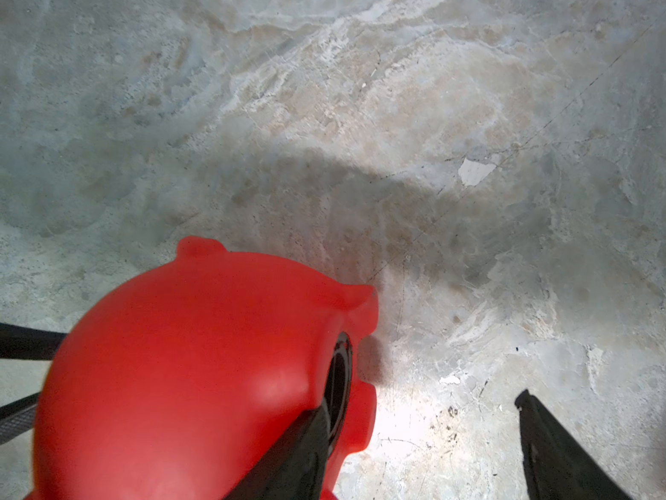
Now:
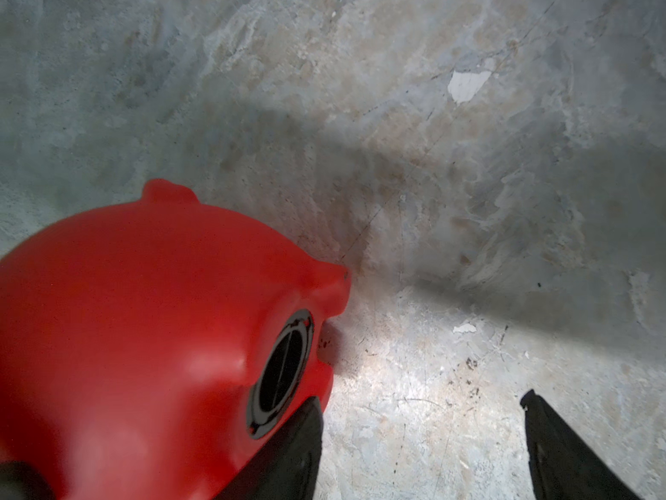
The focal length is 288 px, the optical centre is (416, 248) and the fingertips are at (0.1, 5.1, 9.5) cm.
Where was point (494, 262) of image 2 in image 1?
[482, 325]
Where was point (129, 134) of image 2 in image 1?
[134, 150]
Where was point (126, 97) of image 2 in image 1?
[135, 113]
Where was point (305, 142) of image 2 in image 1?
[322, 192]
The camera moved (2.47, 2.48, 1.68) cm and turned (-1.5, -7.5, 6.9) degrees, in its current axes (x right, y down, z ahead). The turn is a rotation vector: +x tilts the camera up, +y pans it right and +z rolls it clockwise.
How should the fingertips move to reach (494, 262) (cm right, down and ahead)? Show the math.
In image 1: (482, 325)
Lens distortion: small, but non-square pixels can throw off triangulation
Depth by eye ≈ 14.4 cm
Right of the camera = (x - centre x) * depth / focal length = (494 - 416) * 14.4 / 288 = 3.9 cm
Down from the camera = (y - centre y) * depth / focal length = (262 - 248) * 14.4 / 288 = 0.7 cm
Offset = (right, down, depth) - fingertips = (3.9, 0.7, 14.4) - (0.1, 5.1, 9.5) = (3.8, -4.4, 4.9) cm
Is that point where the fingertips would close? no
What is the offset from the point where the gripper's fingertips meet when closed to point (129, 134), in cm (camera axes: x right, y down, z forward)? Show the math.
In image 1: (134, 150)
Lens distortion: small
Corrected for the turn = (134, 150) rotated by (1.5, 7.5, -6.9) degrees = (189, 182)
Parallax in x = 189 - 129 = 60 px
Pixels from centre = 189 - 416 = -227 px
Depth = (focal length * move right - pixels from centre * move ahead) / parallax = (288 * 2.47 - (-227) * 1.68) / 60 = (711.36 - (-381.36)) / 60 = 1092.72 / 60 = 18.2 cm
Right of the camera ≈ -18.2 cm
Down from the camera ≈ -6.7 cm
Offset = (right, down, depth) - fingertips = (-18.2, -6.7, 18.2) - (0.1, 5.1, 9.5) = (-18.3, -11.8, 8.7) cm
Is that point where the fingertips would close? no
